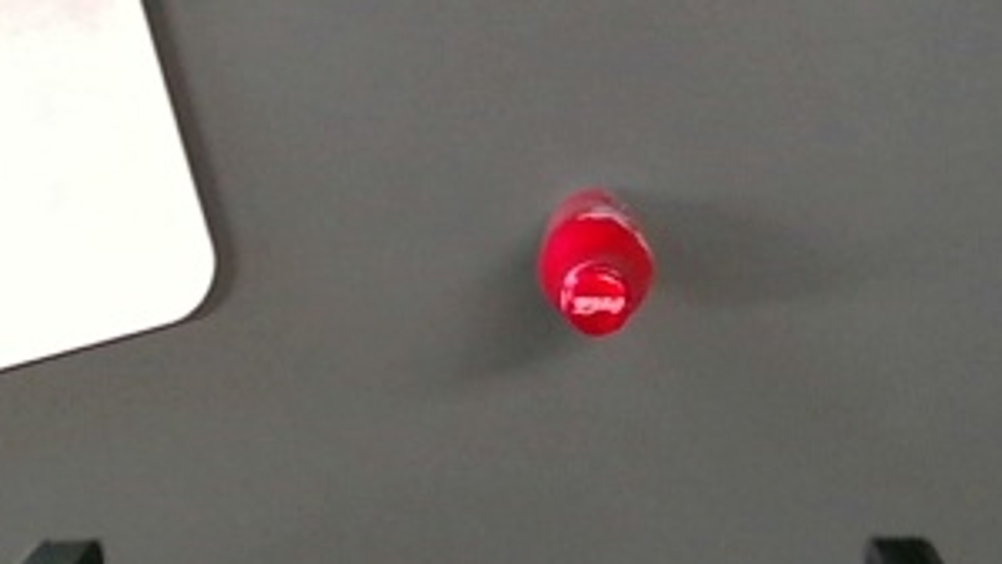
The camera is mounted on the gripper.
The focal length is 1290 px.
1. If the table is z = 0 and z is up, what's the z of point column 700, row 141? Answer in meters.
0.000 metres
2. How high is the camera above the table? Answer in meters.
0.693 metres
